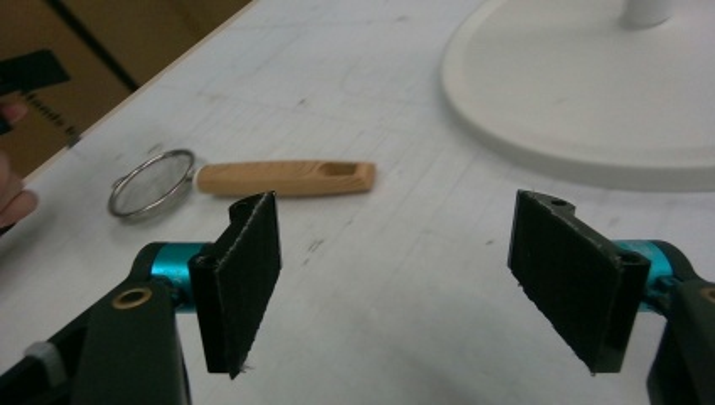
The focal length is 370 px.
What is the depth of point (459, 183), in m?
0.176
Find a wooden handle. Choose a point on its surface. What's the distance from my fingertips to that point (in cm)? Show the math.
Where the fingertips would meet: pixel (385, 223), depth ≈ 11.2 cm
Wooden handle: pixel (290, 178), depth ≈ 20.3 cm
Ahead = object depth − fingertip depth = 20.3 − 11.2 = 9.1 cm
Right of the fingertips ≈ -4.5 cm
Down from the fingertips ≈ -2.0 cm
Straight-line distance = √(ahead² + right² + down²) = √(9.1² + (-4.5)² + (-2.0)²) = 10.3 cm
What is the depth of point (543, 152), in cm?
15.4
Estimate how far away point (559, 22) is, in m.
0.208
